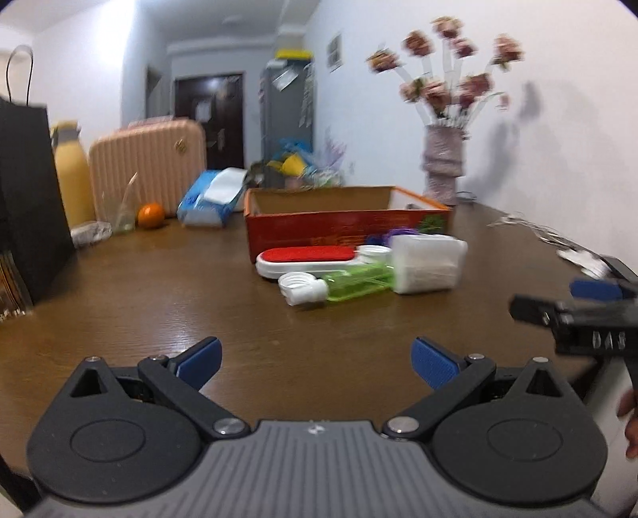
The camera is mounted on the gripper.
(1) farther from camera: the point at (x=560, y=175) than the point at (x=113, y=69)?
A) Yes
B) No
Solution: B) No
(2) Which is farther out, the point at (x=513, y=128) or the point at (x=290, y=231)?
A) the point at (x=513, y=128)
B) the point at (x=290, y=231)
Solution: A) the point at (x=513, y=128)
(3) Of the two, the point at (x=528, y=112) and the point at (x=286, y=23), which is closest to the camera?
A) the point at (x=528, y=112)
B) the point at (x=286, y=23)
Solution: A) the point at (x=528, y=112)
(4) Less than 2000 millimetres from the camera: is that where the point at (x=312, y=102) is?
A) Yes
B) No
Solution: B) No
